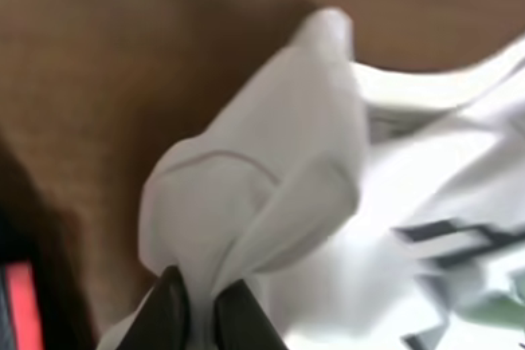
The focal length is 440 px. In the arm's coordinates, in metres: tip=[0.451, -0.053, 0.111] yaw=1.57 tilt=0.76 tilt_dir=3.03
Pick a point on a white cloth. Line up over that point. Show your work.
White cloth: at (508, 154)
Spot straight below the gripper: (172, 277)
Error right in the image: about 0.175 m
Error up in the image: about 0.062 m
Image right, in the arm's axes = (cos(yaw), sin(yaw)) = (cos(1.57), sin(1.57)) = (0.001, 1.000)
Image up, in the arm's axes = (-sin(yaw), cos(yaw)) = (-1.000, 0.001)
Move = error right * image right + error up * image up = 0.175 * (0.001, 1.000) + 0.062 * (-1.000, 0.001) = (-0.062, 0.175) m
Goal = tip + move = (0.451, -0.053) + (-0.062, 0.175) = (0.389, 0.122) m
Distance to move = sqrt((-0.062)^2 + 0.175^2) = 0.186 m
Lined up to begin with (within 0.02 m)? 0.186 >= 0.02, so no
